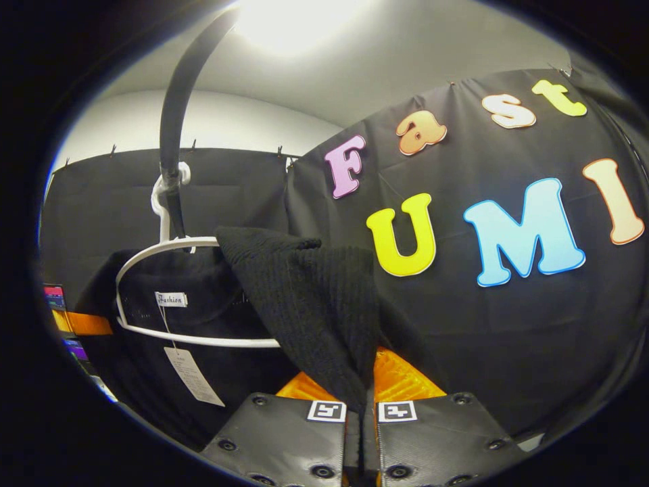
Estimate the camera's range to the point at x=419, y=243. Measure in cm. Digits only.
=> 72.1
How much farther off is the point at x=210, y=122 than the point at x=434, y=308? Measure in cm. Digits only.
=> 101.1
Is the point at x=343, y=203 further back in the scene than the point at x=438, y=167?
=> yes
Which one is closer up, the point at x=394, y=193 or the point at x=474, y=136?
=> point at x=474, y=136
So how far is the point at x=210, y=122 from the point at x=474, y=136? Measure in cm. Digits only.
=> 228.1
